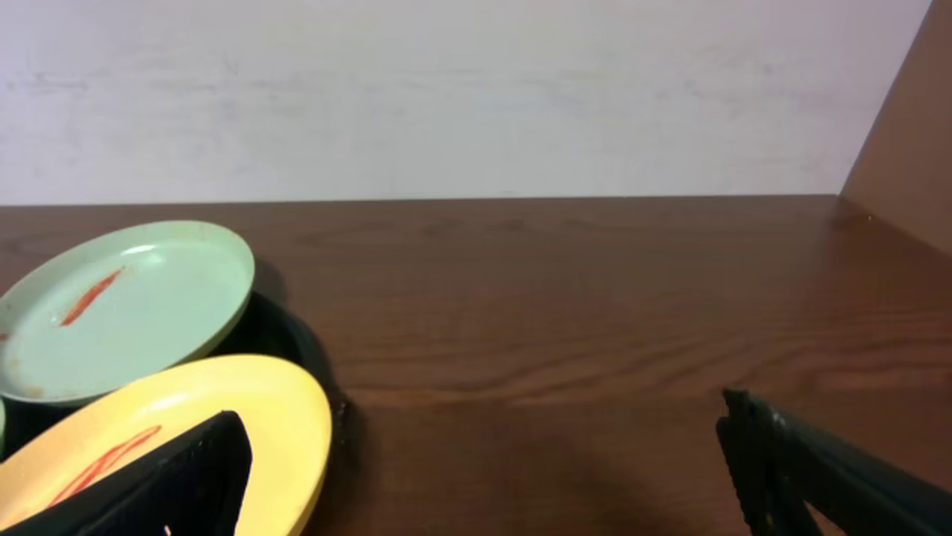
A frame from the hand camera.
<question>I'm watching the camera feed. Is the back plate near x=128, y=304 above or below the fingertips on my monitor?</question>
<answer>above</answer>
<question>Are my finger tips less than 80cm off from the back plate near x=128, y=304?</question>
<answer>yes</answer>
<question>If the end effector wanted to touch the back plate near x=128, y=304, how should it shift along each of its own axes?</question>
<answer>28.4cm to the left; 12.1cm down; 27.1cm forward</answer>
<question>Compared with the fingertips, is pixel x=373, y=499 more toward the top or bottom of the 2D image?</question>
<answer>bottom</answer>
